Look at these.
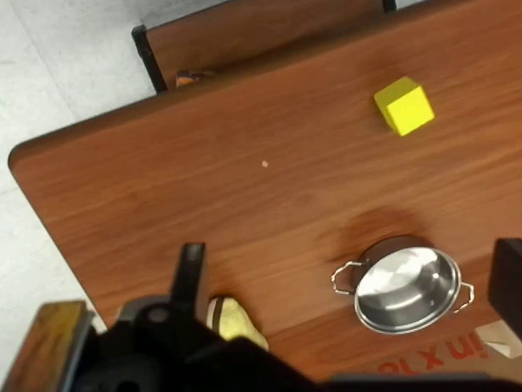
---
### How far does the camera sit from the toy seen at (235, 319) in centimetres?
46.2

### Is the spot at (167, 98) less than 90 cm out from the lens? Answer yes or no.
yes

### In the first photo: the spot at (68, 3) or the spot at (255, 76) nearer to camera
spot at (255, 76)

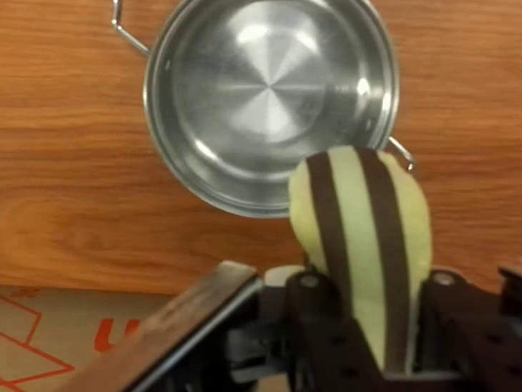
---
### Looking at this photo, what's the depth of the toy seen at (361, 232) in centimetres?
13.3

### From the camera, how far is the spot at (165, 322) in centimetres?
10.8

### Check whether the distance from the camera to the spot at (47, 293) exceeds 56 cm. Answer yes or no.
no

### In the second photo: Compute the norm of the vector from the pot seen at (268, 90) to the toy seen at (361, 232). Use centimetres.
11.5

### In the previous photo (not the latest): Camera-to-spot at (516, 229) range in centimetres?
50.6

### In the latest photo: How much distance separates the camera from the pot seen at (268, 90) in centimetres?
23.1

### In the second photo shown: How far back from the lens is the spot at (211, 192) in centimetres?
23.2

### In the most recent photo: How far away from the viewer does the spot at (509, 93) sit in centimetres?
24.2

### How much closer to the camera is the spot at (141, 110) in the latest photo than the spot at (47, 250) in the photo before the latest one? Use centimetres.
104.8

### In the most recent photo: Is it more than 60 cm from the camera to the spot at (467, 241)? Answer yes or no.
no

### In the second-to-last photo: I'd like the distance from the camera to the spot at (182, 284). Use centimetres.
13.1

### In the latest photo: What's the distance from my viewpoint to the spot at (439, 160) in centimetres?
25.4

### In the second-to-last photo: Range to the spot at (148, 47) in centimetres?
105.7

